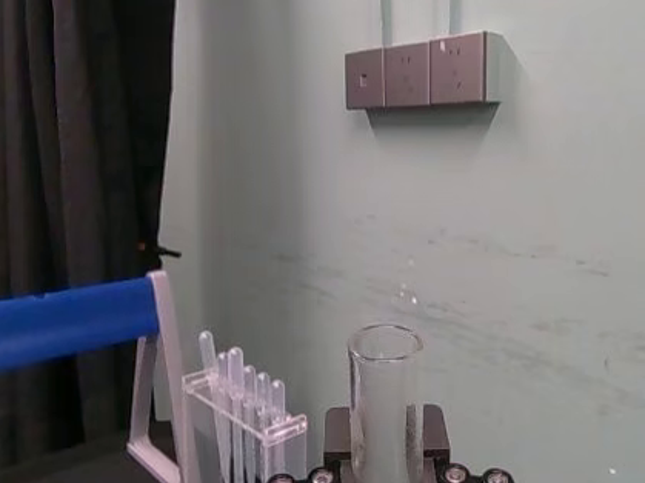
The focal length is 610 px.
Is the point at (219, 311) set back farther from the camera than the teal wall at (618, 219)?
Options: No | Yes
Yes
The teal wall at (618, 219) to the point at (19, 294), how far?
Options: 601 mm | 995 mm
995 mm
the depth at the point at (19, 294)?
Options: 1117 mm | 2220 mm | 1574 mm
1117 mm
